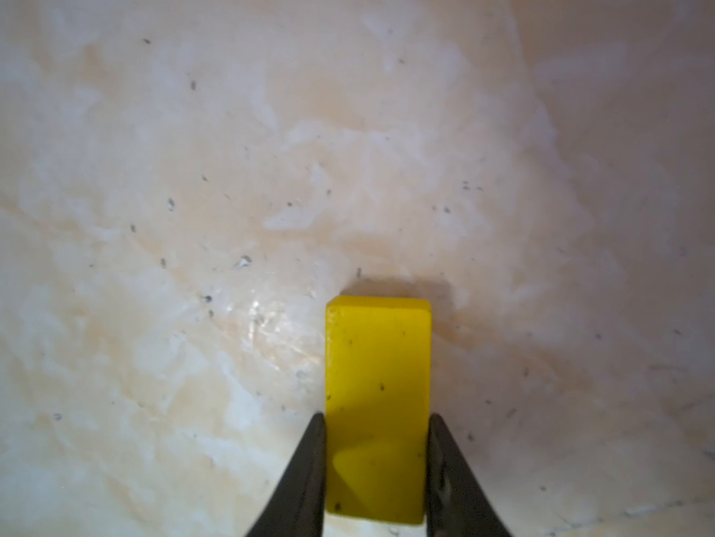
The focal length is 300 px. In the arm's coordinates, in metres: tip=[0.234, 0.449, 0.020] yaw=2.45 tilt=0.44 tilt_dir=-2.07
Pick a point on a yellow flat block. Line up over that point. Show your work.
Yellow flat block: pixel (378, 399)
Spot straight below the gripper: (363, 437)
Gap right in the image ≈ 0.005 m
Gap up in the image ≈ 0.014 m
Image right, in the arm's axes = (cos(yaw), sin(yaw)) = (cos(2.45), sin(2.45)) = (-0.770, 0.638)
Image up, in the arm's axes = (-sin(yaw), cos(yaw)) = (-0.638, -0.770)
Move = gap right * image right + gap up * image up = 0.005 * (-0.770, 0.638) + 0.014 * (-0.638, -0.770) = (-0.013, -0.008) m
Target = tip + move = (0.234, 0.449) + (-0.013, -0.008) = (0.221, 0.441) m
Distance to move = sqrt((-0.013)^2 + (-0.008)^2) = 0.015 m
Lined up to begin with (within 0.02 m)? 0.015 < 0.02, so yes
